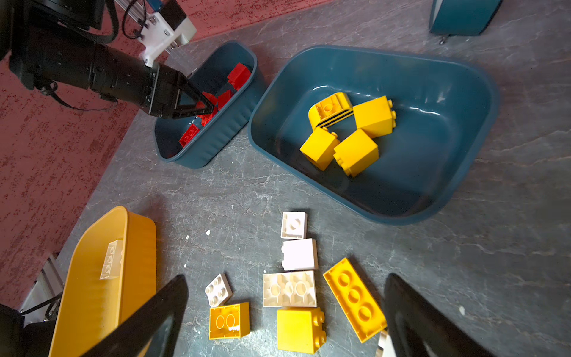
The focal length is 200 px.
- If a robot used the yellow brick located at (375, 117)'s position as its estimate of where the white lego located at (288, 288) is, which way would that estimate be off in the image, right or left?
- right
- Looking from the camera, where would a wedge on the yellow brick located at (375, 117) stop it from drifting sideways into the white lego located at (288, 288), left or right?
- left
